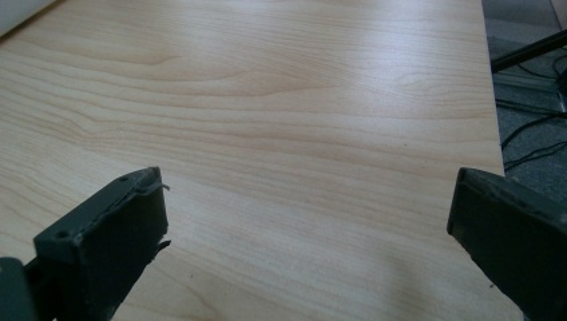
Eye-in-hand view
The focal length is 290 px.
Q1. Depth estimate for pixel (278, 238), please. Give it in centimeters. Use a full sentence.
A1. Along the camera's viewing axis, pixel (278, 238) is 12.0 centimeters out.

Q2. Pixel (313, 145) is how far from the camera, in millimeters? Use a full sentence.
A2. From the lens, pixel (313, 145) is about 149 millimeters away.

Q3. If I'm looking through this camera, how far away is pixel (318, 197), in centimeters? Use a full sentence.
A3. Pixel (318, 197) is at a depth of 13.1 centimeters.

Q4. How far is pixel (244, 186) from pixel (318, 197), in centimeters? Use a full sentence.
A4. Pixel (244, 186) and pixel (318, 197) sit about 3.5 centimeters from each other.

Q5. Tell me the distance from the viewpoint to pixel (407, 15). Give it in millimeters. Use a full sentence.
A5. Pixel (407, 15) appears at a camera distance of 222 millimeters.

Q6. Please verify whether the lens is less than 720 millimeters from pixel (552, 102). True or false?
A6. false

